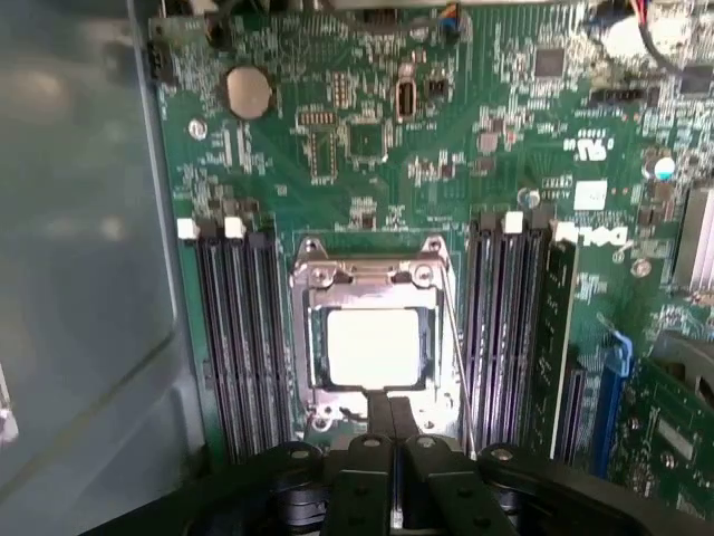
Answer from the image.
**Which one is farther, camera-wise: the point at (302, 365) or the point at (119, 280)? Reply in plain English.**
Of the point at (302, 365) and the point at (119, 280), the one farther from the camera is the point at (302, 365).

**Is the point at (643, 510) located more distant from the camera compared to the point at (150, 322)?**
nope

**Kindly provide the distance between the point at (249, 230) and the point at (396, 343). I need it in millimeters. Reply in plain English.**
The actual distance between the point at (249, 230) and the point at (396, 343) is close to 85 millimeters.

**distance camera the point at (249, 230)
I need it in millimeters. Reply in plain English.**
The image puts the point at (249, 230) at a depth of 190 millimeters.

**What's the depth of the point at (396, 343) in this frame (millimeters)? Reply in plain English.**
The scene depth at the point at (396, 343) is 206 millimeters.

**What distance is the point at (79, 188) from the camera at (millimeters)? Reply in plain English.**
The point at (79, 188) appears at a camera distance of 144 millimeters.

